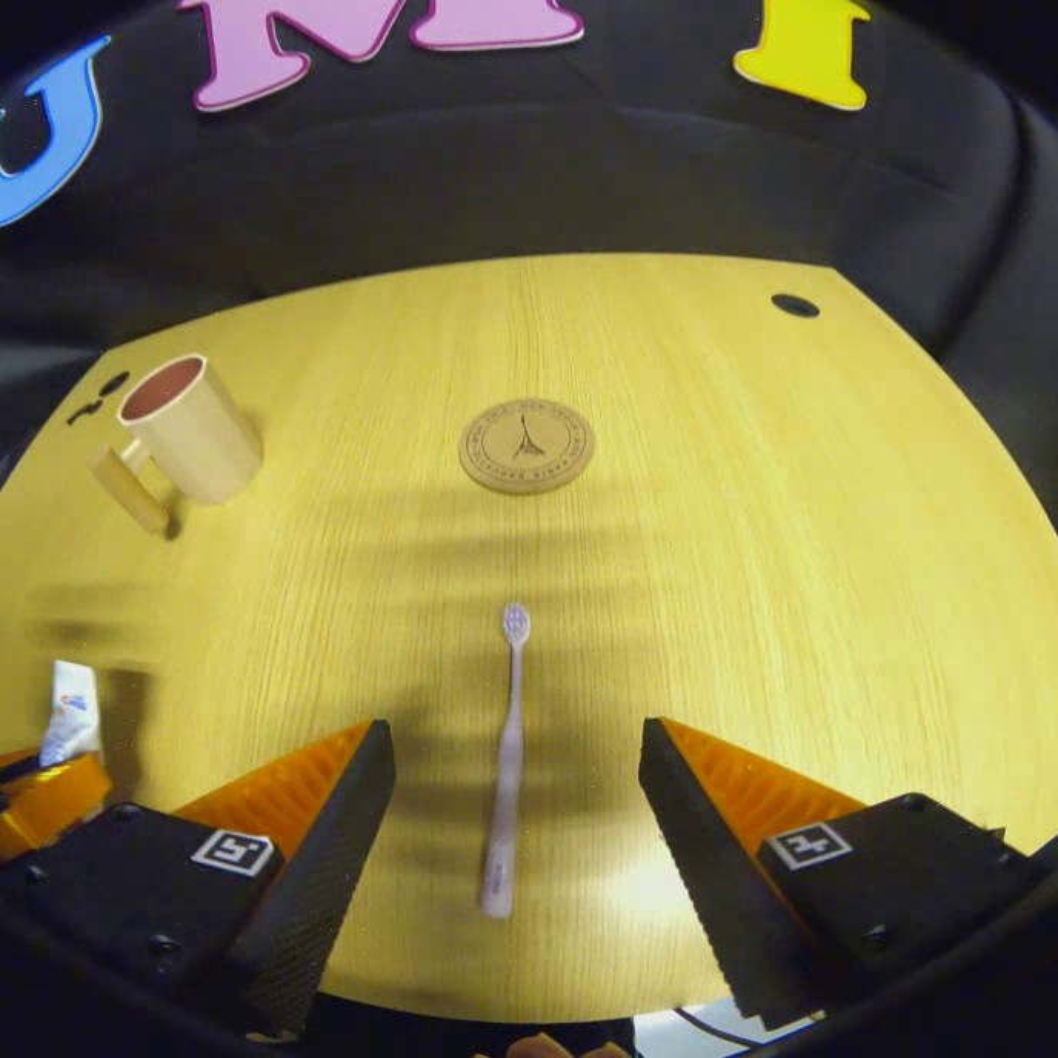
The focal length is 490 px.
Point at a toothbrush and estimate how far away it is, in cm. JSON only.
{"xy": [502, 848], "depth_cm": 17.7}
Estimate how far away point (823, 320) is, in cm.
40.3
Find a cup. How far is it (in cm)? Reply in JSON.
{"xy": [180, 417], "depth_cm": 28.1}
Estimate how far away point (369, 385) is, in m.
0.412
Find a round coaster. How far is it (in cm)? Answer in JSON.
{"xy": [529, 437], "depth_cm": 34.1}
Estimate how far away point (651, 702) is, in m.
0.222
